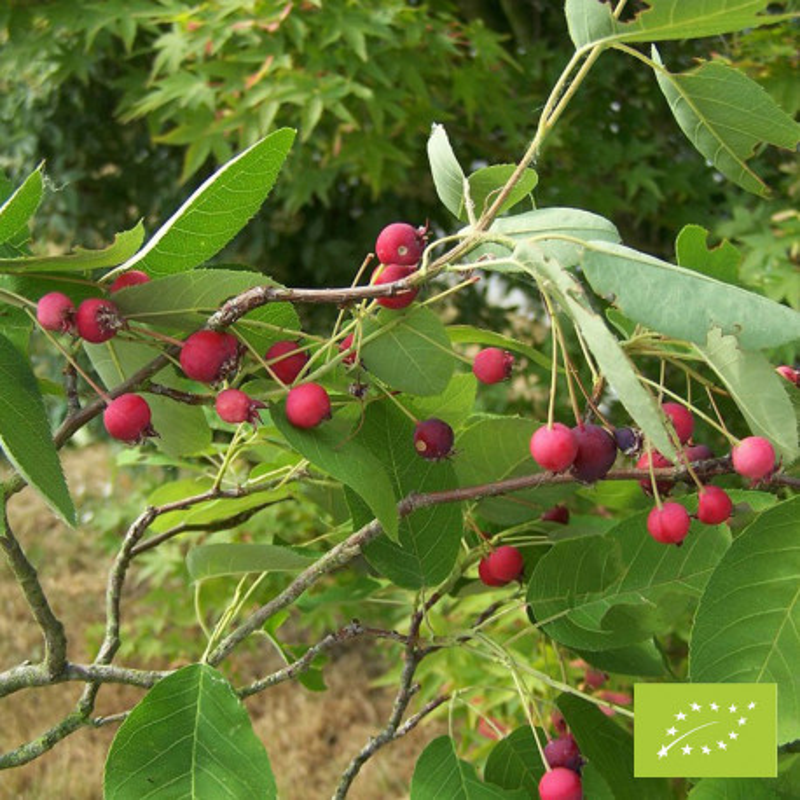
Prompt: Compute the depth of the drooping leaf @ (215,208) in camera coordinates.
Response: about 335 mm

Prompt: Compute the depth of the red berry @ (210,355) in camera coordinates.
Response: about 327 mm

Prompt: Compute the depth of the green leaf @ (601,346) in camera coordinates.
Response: about 285 mm

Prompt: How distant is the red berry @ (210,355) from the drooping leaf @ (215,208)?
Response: about 31 mm

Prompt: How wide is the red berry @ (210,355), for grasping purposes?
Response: about 10 mm

